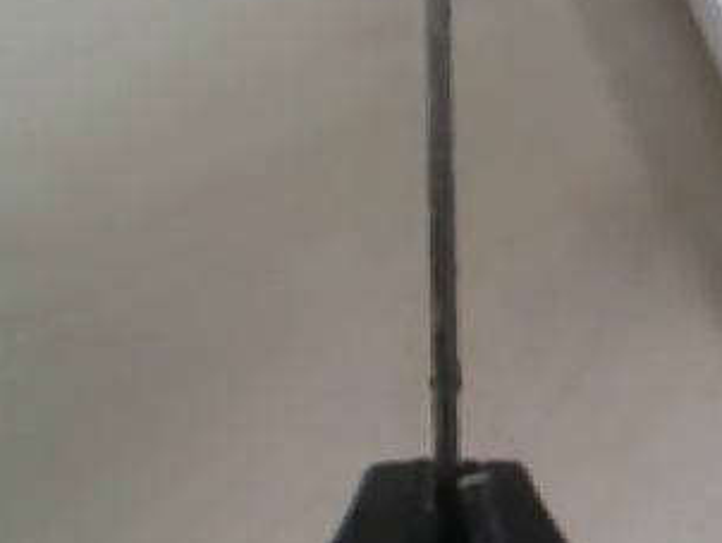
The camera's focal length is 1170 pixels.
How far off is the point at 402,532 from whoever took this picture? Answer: 9.9 cm
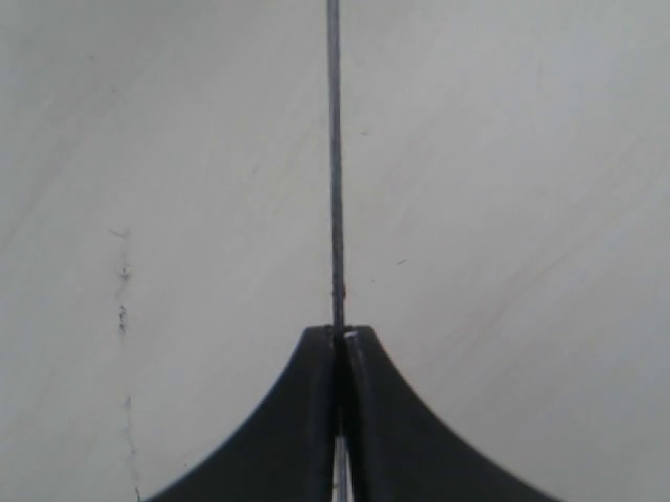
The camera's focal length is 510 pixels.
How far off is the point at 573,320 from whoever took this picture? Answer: 24.4 cm
